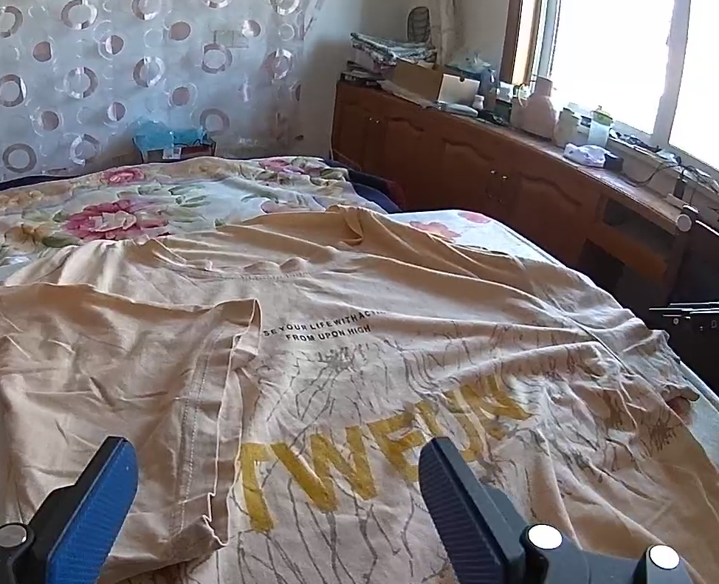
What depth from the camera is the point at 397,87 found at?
1.869m

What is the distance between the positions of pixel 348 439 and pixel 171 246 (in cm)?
23.3

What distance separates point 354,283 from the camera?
1.143 feet

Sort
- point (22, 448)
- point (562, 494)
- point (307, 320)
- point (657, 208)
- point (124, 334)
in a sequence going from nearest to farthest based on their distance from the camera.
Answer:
1. point (22, 448)
2. point (562, 494)
3. point (124, 334)
4. point (307, 320)
5. point (657, 208)

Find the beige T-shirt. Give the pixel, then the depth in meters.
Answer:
[363, 424], 0.229 meters

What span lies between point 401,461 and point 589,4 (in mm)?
2036

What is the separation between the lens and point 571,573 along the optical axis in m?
0.062

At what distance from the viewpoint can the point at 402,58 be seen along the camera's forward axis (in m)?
1.829

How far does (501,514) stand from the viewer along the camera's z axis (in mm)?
81

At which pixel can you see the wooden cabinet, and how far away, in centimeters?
(511,166), 145.0 centimeters

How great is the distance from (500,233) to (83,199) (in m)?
1.031

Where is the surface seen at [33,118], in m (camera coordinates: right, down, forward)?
(-1.304, -0.769, 1.441)

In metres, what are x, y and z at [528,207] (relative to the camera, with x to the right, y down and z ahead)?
(0.566, -0.281, 1.424)

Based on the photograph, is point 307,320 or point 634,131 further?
point 634,131

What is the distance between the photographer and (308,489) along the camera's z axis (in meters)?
0.189

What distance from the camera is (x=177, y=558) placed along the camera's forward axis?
0.441ft

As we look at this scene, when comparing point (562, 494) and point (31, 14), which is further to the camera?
point (31, 14)

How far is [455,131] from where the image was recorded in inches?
64.04

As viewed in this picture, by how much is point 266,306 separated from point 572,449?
0.712 ft
